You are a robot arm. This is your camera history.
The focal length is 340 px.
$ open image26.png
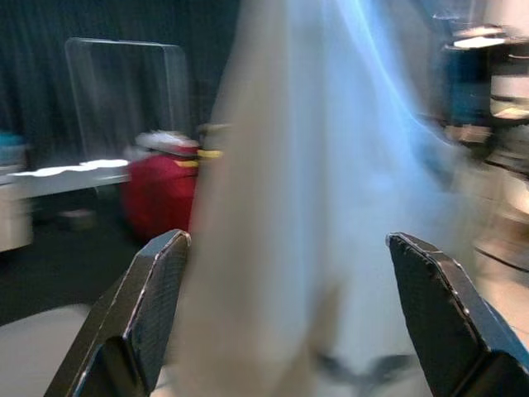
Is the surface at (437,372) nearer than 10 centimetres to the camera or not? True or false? true
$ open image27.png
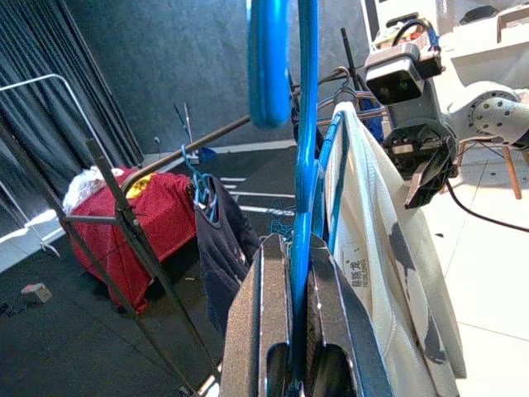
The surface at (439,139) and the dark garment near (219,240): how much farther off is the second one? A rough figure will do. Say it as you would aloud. fifty-two centimetres
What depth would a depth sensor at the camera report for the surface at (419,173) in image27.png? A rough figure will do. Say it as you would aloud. twenty-nine centimetres
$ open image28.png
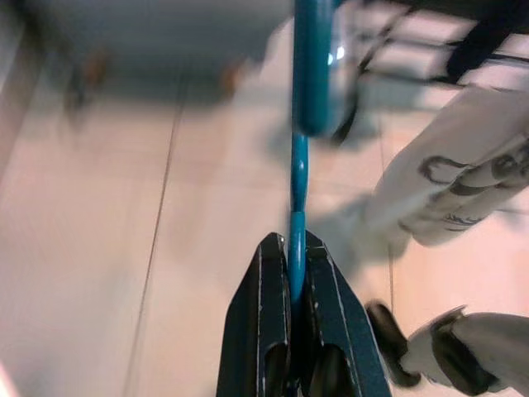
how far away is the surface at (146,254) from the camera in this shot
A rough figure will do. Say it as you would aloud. seventy-three centimetres
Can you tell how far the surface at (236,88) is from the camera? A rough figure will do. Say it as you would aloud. eighty-eight centimetres
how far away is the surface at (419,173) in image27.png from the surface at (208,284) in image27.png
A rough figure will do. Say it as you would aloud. sixty-one centimetres
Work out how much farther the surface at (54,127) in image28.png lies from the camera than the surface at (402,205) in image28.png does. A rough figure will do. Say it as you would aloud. eighteen centimetres
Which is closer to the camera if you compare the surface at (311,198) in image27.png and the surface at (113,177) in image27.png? the surface at (311,198) in image27.png
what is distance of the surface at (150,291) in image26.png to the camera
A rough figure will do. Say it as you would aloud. eight centimetres
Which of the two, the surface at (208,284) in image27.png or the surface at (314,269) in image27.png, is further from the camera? the surface at (208,284) in image27.png
